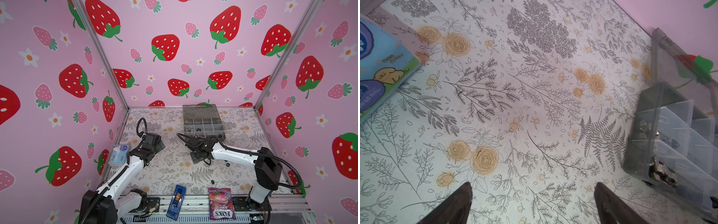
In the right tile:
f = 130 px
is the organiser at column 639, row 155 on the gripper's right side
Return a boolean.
true

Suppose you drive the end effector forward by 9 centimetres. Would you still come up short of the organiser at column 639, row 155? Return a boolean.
true

